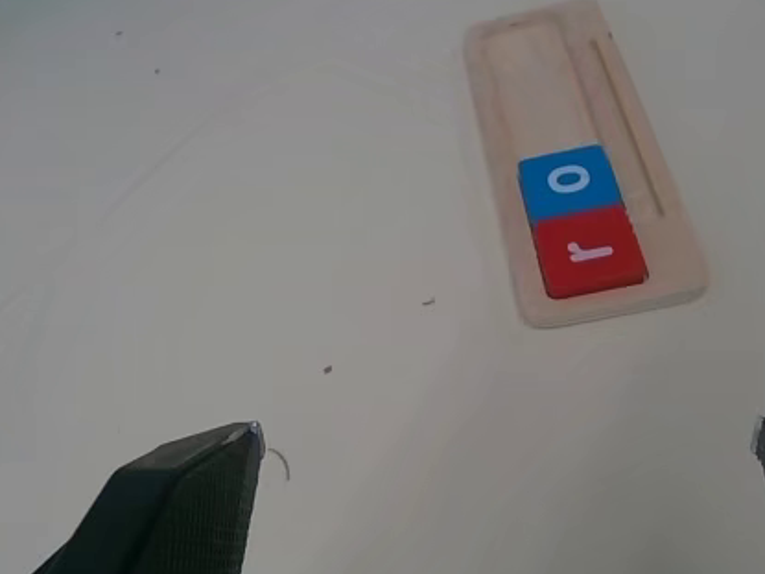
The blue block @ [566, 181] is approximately 3 cm in width.
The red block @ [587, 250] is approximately 3 cm in width.
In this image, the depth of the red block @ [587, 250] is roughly 24 cm.
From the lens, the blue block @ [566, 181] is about 26 cm away.
